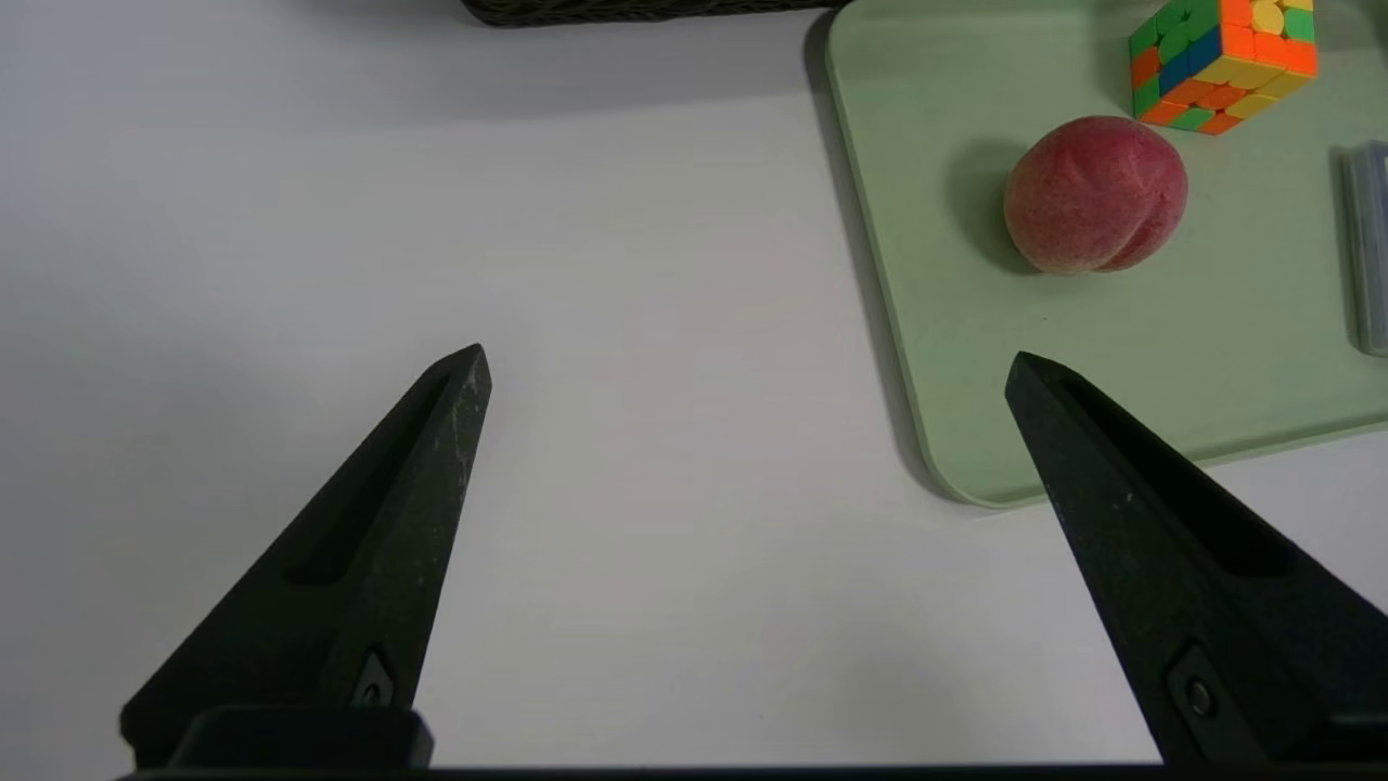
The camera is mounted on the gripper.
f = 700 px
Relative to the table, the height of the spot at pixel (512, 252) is 0 mm.
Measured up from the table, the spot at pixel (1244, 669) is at 236 mm.
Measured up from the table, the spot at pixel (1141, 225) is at 60 mm.
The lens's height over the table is 301 mm.
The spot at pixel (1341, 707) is 245 mm above the table.
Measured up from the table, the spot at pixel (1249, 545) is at 231 mm.
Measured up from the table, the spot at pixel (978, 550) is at 0 mm.
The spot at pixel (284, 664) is 226 mm above the table.
